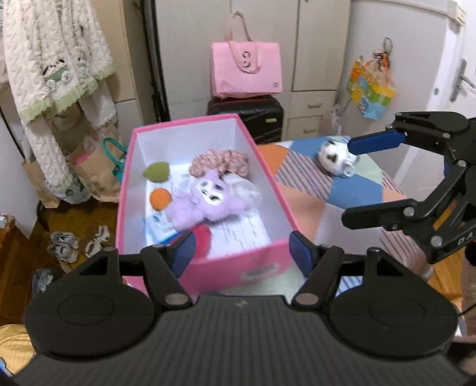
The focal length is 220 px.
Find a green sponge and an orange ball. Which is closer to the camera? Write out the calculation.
Green sponge: at (156, 171), depth ~ 41.5 cm
Orange ball: at (160, 199), depth ~ 35.7 cm
Depths: 35.7 < 41.5
Closer to the camera: orange ball
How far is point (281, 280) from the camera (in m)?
0.297
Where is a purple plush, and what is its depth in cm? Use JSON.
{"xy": [205, 199], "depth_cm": 30.8}
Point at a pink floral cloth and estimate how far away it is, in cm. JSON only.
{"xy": [220, 162], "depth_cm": 37.8}
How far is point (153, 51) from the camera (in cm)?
96.4
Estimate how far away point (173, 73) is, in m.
0.934
